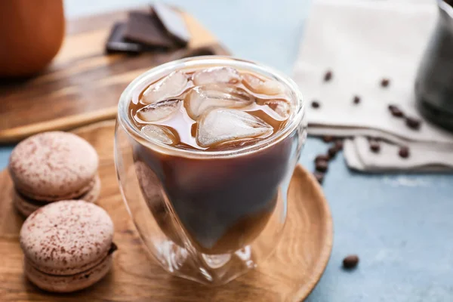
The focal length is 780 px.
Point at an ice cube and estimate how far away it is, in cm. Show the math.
Position in the image: (229, 127)
Endpoints: (197, 128), (269, 125)
Apparent size = √((269 − 197)² + (128 − 125)²) = 72 px
True size ≈ 3.2 cm
Distance from the camera = focal length × true size / apparent size = 780 × 3.2 / 72 = 34.7 cm
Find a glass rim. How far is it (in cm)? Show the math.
Position in the image: (211, 63)
Endpoints: (118, 106), (304, 103)
Apparent size = √((304 − 118)² + (106 − 103)²) = 186 px
True size ≈ 8.7 cm
Distance from the camera = focal length × true size / apparent size = 780 × 8.7 / 186 = 36.5 cm
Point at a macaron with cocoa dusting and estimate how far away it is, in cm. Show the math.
Position in the image: (67, 245)
Endpoints: (25, 275), (109, 216)
Apparent size = √((109 − 25)² + (275 − 216)²) = 103 px
True size ≈ 4.8 cm
Distance from the camera = focal length × true size / apparent size = 780 × 4.8 / 103 = 36.3 cm
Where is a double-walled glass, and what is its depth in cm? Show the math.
Position in the image: (208, 187)
Endpoints: (203, 58), (212, 282)
Apparent size = √((212 − 203)² + (282 − 58)²) = 224 px
True size ≈ 10.5 cm
Distance from the camera = focal length × true size / apparent size = 780 × 10.5 / 224 = 36.6 cm
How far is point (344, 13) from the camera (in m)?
0.629
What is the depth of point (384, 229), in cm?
43.2
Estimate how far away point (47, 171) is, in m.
0.402
